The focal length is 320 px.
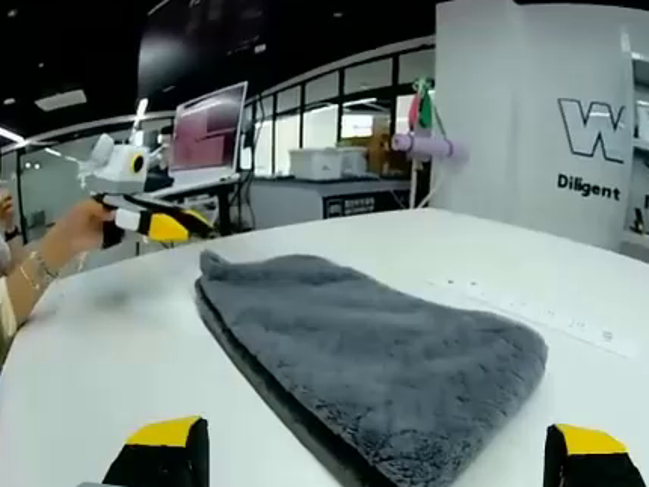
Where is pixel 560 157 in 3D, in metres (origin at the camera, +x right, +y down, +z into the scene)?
(1.790, -0.744, 1.931)

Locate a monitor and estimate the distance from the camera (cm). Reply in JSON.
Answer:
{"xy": [209, 128], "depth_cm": 82.0}

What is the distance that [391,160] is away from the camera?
2833mm

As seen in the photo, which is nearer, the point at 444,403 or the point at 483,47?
the point at 444,403

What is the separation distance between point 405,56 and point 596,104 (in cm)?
256.5

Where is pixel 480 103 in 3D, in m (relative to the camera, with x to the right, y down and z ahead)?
(1.265, -1.242, 2.300)

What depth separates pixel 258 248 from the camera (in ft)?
2.033

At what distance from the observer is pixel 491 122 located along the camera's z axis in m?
2.279

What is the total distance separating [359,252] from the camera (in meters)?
0.569

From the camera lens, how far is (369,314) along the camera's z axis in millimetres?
270

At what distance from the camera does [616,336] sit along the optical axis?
23.9cm

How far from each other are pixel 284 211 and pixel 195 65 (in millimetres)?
2009

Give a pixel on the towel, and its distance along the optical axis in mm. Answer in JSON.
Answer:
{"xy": [367, 358], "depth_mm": 206}

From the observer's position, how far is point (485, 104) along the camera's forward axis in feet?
7.472

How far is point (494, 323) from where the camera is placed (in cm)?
22.4

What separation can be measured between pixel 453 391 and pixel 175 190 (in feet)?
2.165

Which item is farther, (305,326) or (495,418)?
(305,326)

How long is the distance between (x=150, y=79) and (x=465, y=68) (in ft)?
8.229

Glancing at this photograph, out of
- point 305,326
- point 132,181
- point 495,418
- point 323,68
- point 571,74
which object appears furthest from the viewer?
point 323,68
